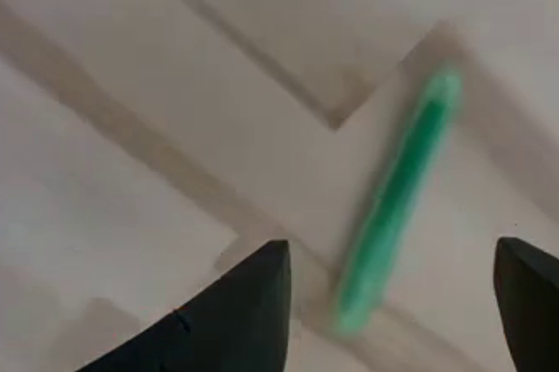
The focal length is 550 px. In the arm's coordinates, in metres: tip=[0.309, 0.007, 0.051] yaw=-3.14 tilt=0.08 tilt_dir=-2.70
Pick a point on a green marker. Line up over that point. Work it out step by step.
Green marker: at (394, 204)
Where the gripper would land: (374, 174)
Gap right in the picture ≈ 0.006 m
Gap up in the picture ≈ -0.009 m
Picture right, in the arm's axes = (cos(yaw), sin(yaw)) = (cos(-3.14), sin(-3.14)) = (-1.000, -0.002)
Picture up, in the arm's axes = (-sin(yaw), cos(yaw)) = (0.002, -1.000)
Move = gap right × picture right + gap up × picture up = 0.006 × (-1.000, -0.002) + (-0.009) × (0.002, -1.000) = (-0.006, 0.009) m
New position = tip + move = (0.309, 0.007) + (-0.006, 0.009) = (0.303, 0.016) m
Length of the move = √((-0.006)² + 0.009²) = 0.011 m
Already lined up (within 0.02 m)? 0.011 < 0.02, so yes
